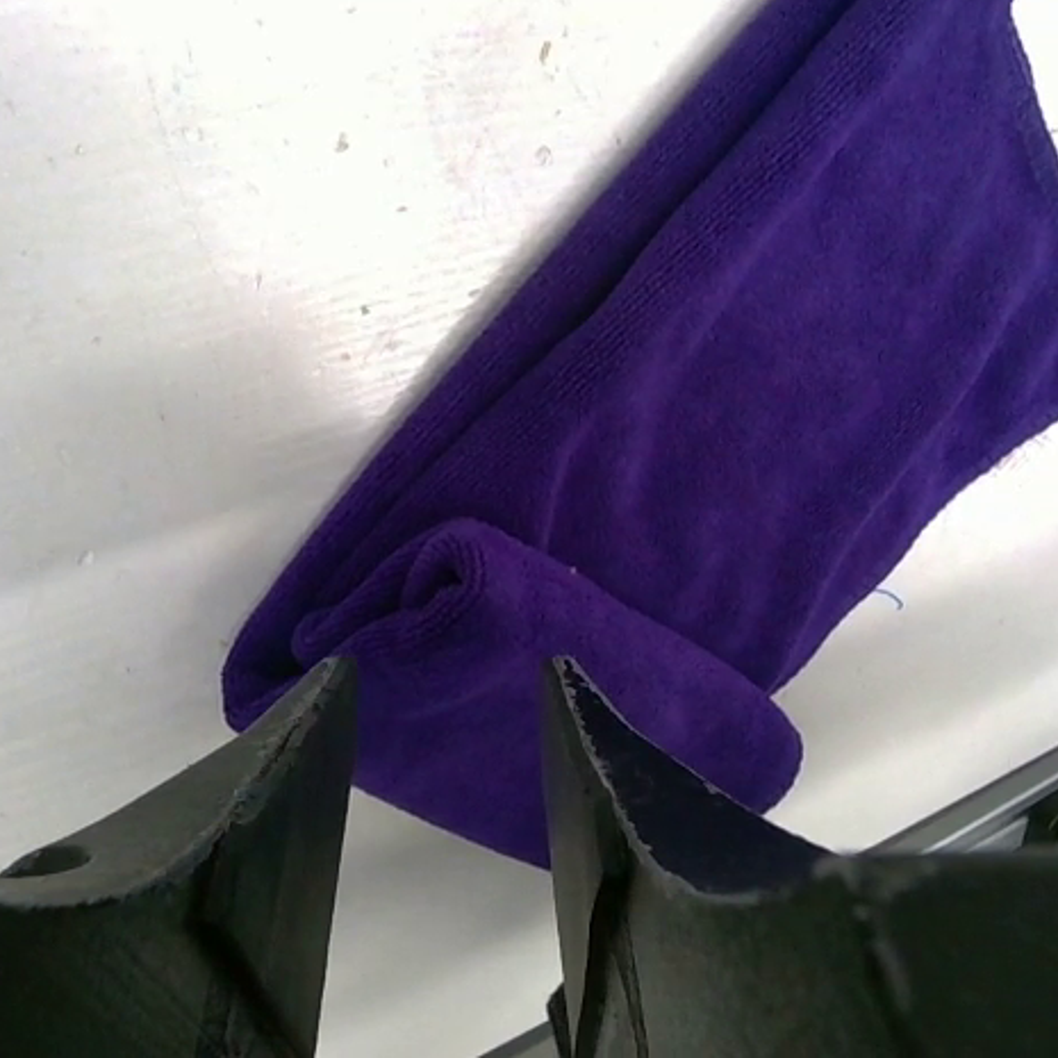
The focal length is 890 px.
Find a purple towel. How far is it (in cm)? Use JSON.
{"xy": [831, 296], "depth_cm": 22.1}
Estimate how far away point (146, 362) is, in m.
0.16
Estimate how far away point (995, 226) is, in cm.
23.3
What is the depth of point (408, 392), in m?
0.19
